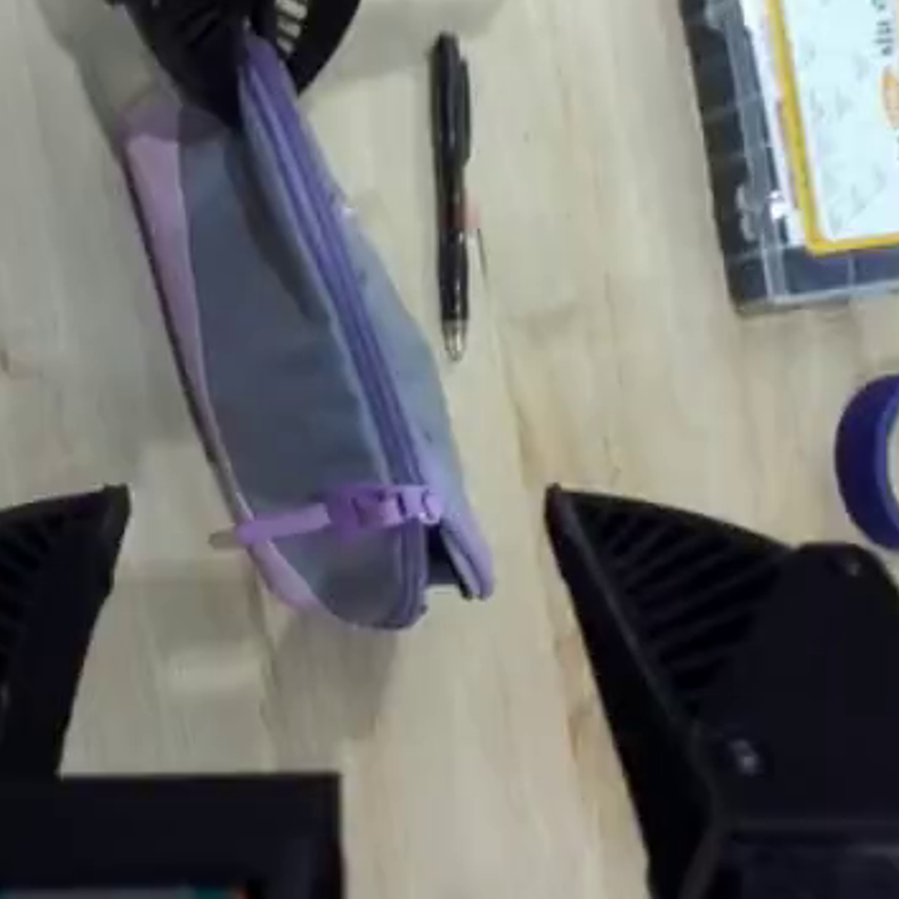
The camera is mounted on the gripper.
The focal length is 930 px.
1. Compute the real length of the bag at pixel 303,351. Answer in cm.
18.0 cm
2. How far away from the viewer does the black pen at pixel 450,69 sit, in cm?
40.7 cm
